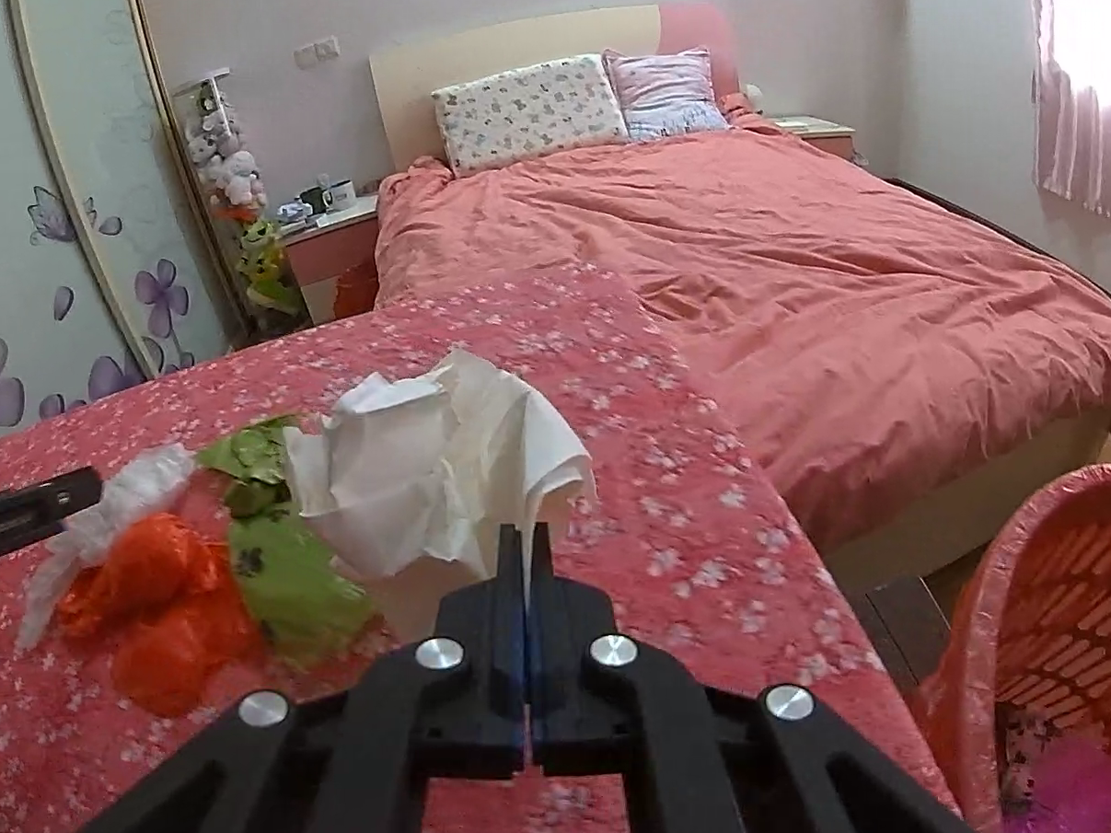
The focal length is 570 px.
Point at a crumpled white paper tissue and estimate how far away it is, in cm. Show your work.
Pixel: (434, 466)
Opposite edges: (330, 550), (537, 391)
Size in pixels = √((537 - 330)² + (550 - 391)²) = 261 px
Real size ≈ 6.7 cm
Depth = focal length · real size / size in pixels = 570 · 6.7 / 261 = 14.6 cm
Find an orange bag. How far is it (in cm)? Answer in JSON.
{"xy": [158, 604], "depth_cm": 21.0}
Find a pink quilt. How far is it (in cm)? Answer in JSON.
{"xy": [803, 282], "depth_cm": 88.9}
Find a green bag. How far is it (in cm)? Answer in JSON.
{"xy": [296, 585], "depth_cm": 20.1}
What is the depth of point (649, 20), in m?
1.923
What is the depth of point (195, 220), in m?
2.058
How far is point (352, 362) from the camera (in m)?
0.385
